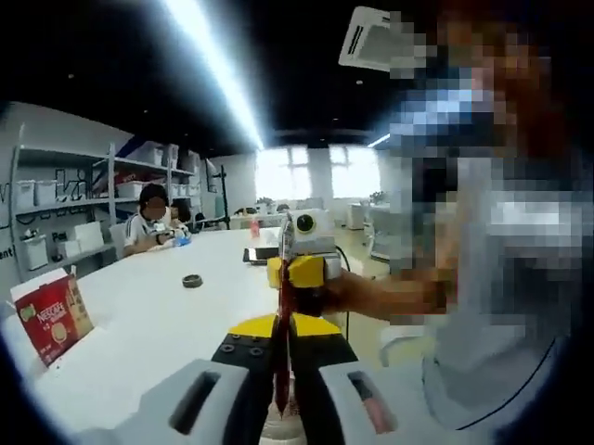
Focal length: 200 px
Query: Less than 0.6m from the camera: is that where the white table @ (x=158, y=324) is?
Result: yep
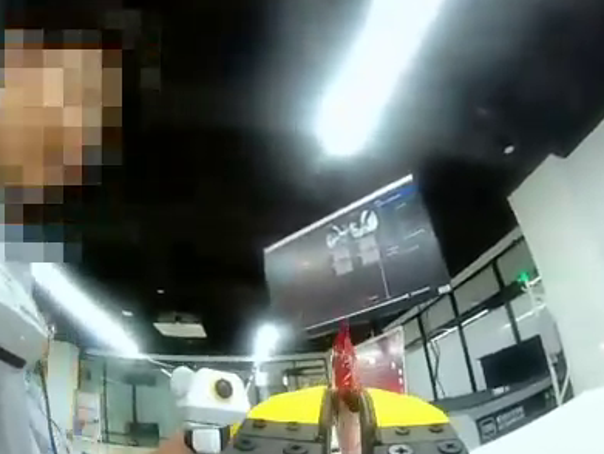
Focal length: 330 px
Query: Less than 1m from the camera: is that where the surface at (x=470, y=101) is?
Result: nope
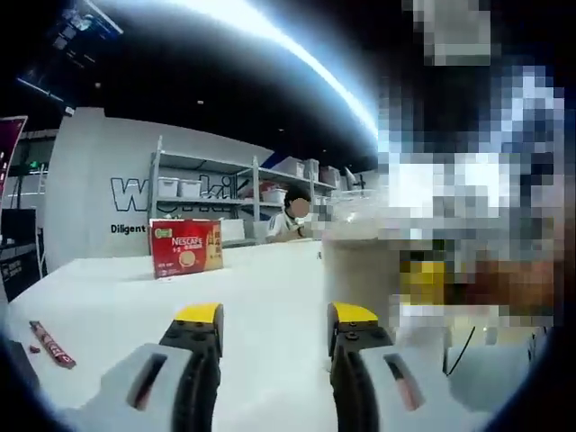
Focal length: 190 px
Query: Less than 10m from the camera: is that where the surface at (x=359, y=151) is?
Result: yep
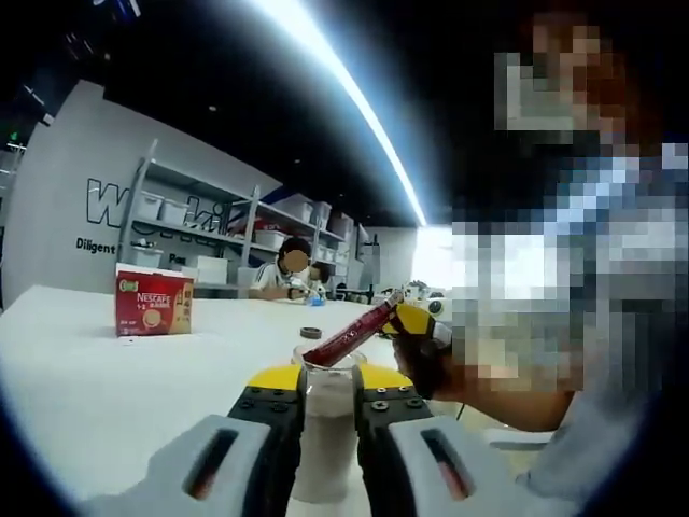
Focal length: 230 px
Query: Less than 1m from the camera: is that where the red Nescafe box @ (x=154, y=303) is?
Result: yep
